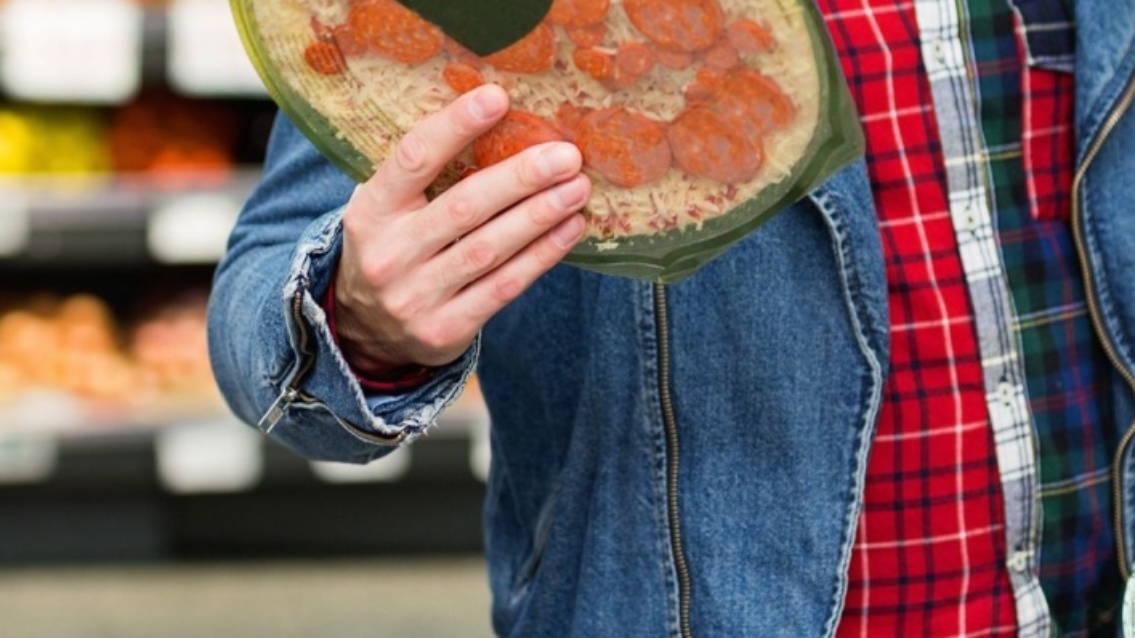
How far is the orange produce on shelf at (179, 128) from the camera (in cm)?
558.2
